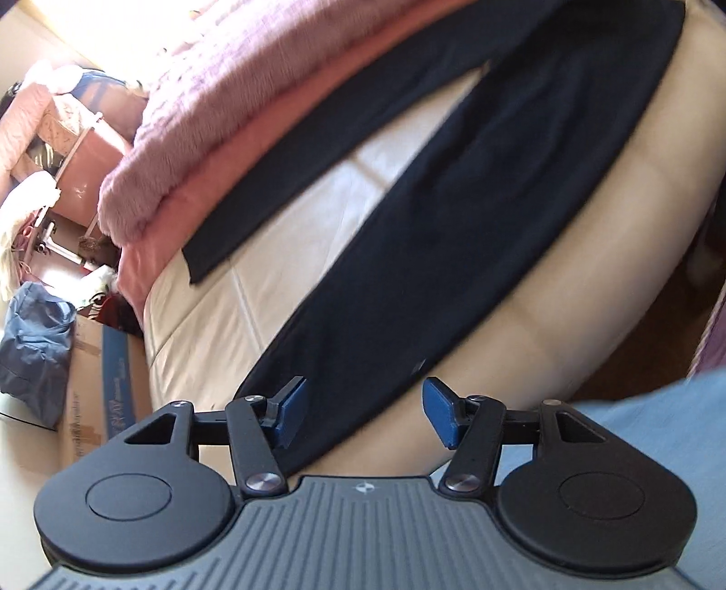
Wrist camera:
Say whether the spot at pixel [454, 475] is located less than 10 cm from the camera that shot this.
yes
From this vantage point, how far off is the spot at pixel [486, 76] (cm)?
27.0 cm
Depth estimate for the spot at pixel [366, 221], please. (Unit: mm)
274 mm
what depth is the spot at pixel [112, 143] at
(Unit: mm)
1283 mm
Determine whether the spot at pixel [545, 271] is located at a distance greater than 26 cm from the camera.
no
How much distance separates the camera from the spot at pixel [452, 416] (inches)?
3.6 in
